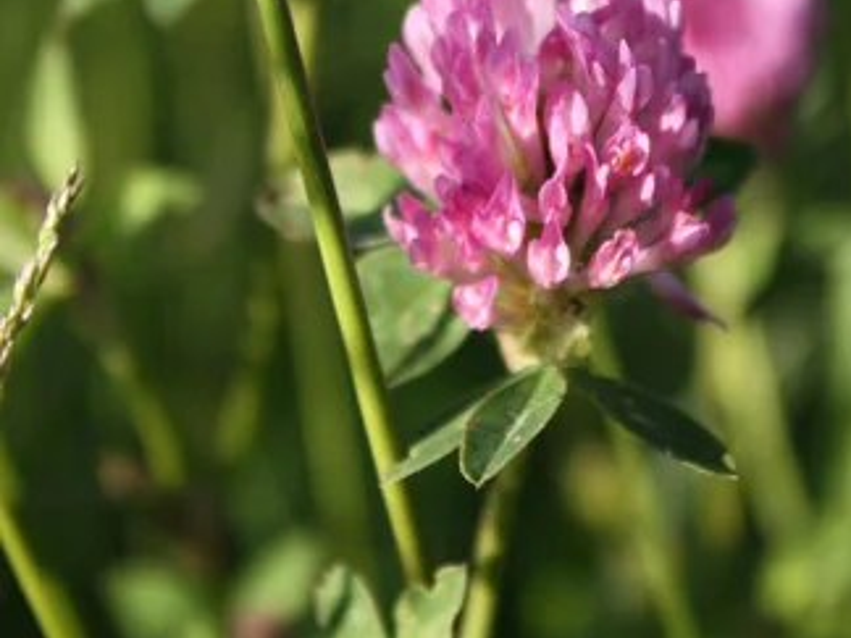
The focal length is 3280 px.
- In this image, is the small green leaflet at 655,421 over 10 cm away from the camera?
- yes
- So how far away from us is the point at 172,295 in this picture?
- 36.3 cm
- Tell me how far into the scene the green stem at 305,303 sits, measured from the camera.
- 32.5 cm
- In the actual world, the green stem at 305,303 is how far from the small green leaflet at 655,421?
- 12.5 cm
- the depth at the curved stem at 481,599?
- 21.6 cm
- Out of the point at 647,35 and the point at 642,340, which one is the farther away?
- the point at 642,340
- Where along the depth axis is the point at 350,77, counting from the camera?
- 38.1 cm
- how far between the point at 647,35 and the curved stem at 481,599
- 4.0 cm
